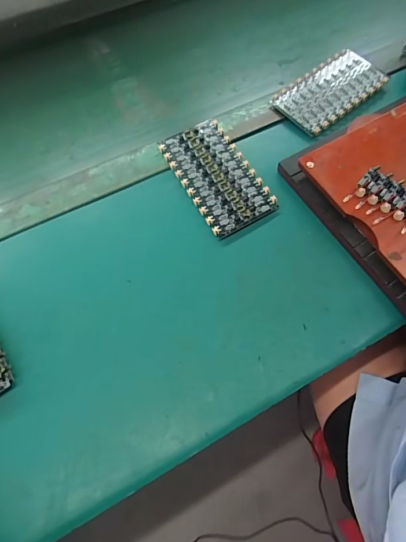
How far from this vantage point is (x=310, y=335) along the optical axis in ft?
1.217

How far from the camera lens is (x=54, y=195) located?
0.463 metres

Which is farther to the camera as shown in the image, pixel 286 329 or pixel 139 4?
pixel 139 4

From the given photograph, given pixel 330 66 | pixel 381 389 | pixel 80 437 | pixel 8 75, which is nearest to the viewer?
pixel 80 437

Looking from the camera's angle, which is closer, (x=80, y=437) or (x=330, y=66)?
(x=80, y=437)

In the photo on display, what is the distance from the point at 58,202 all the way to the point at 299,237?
297mm

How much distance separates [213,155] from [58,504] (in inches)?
15.79

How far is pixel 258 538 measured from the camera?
30.17 inches

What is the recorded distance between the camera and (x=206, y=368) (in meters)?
0.367

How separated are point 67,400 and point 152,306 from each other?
120 mm

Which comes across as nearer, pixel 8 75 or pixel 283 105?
pixel 283 105

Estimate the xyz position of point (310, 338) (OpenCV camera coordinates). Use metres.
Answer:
(0.113, 0.070, 0.370)

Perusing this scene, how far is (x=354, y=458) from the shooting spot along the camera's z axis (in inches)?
17.37

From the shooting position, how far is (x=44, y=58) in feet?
1.930

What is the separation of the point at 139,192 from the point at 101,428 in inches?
10.56

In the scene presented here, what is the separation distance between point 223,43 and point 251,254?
0.383 m

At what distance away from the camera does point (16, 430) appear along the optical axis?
0.359 meters

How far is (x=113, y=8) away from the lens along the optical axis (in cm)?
61.7

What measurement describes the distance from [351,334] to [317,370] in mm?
54

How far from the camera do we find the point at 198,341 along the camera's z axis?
1.237 feet

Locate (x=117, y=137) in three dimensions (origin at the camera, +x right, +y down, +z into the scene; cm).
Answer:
(-11.4, -18.2, 49.7)

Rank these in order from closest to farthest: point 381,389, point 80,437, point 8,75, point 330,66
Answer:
point 80,437, point 381,389, point 330,66, point 8,75

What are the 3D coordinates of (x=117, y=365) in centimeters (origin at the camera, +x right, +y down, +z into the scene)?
(-8.4, 9.4, 37.3)
